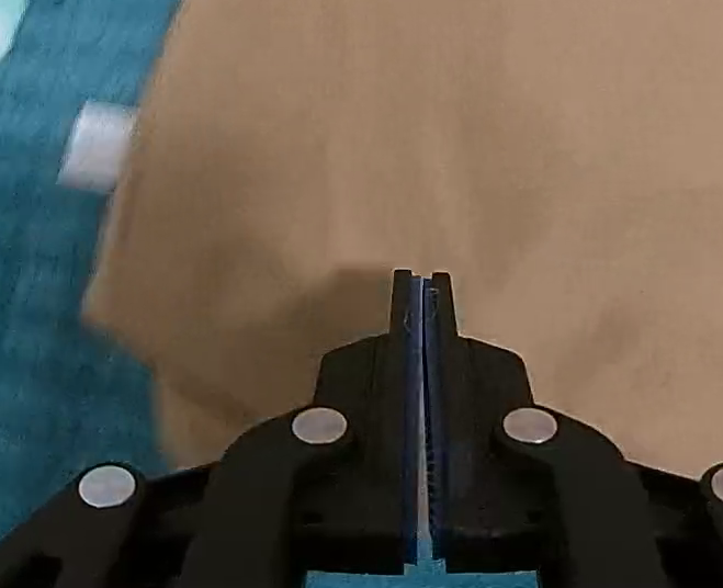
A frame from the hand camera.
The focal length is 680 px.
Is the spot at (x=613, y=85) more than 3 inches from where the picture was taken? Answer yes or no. yes
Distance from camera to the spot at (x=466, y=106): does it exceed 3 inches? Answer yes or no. yes
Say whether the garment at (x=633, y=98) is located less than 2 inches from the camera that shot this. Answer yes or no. no
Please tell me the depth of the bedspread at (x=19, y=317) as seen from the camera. 7.0 inches
